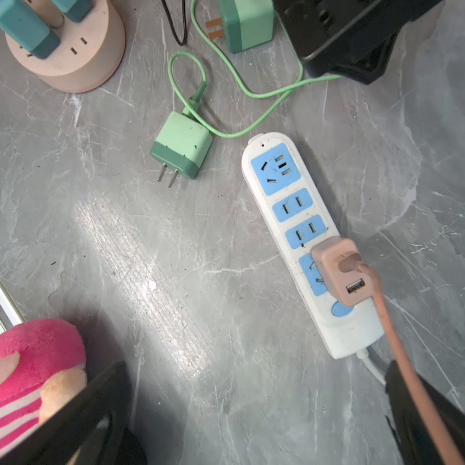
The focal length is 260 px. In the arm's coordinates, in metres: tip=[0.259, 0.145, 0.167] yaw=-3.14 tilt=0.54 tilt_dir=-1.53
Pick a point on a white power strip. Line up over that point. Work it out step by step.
White power strip: at (301, 225)
Spot straight below the gripper: (263, 297)
Gap right in the image ≈ 0.032 m
Gap up in the image ≈ 0.062 m
Image right, in the arm's axes = (cos(yaw), sin(yaw)) = (cos(-3.14), sin(-3.14)) = (-1.000, -0.002)
Image up, in the arm's axes = (-sin(yaw), cos(yaw)) = (0.002, -1.000)
Move = gap right × image right + gap up × image up = 0.032 × (-1.000, -0.002) + 0.062 × (0.002, -1.000) = (-0.032, -0.062) m
New position = tip + move = (0.259, 0.145) + (-0.032, -0.062) = (0.227, 0.083) m
Distance to move = √((-0.032)² + (-0.062)²) = 0.070 m
Lined up to begin with (within 0.02 m)? 0.070 ≥ 0.02, so no
